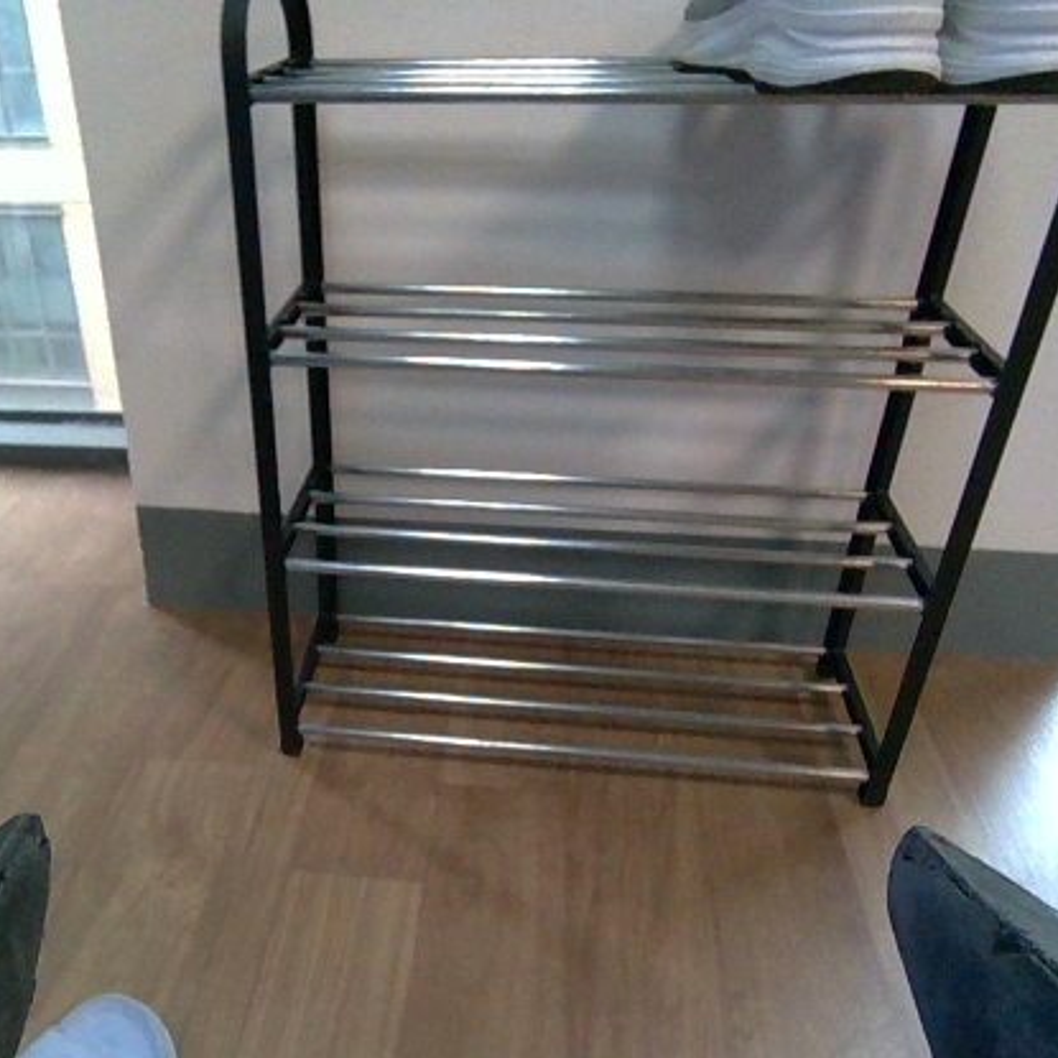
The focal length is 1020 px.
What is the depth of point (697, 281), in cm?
82.0
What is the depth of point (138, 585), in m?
1.14
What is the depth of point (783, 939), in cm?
72.1
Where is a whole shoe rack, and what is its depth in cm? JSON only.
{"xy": [401, 681], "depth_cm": 98.5}
